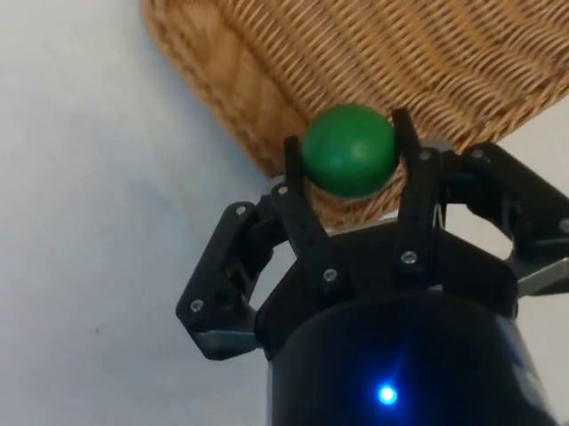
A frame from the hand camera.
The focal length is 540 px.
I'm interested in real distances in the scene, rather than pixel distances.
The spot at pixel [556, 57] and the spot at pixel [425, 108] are 7.8 centimeters apart.
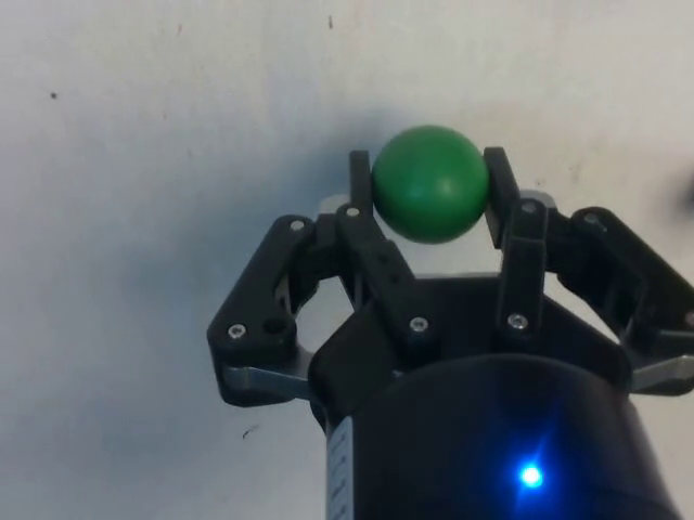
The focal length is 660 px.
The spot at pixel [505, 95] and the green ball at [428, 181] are 10.3 centimeters apart.
